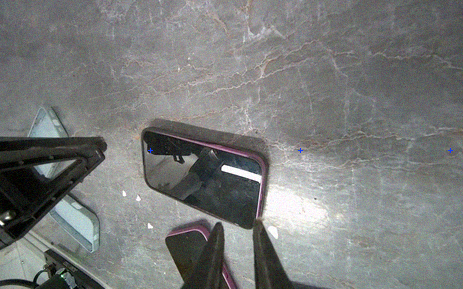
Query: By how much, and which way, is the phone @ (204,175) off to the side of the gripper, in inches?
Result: left by 1.3 inches
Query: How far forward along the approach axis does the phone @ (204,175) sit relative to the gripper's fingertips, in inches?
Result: about 2.9 inches
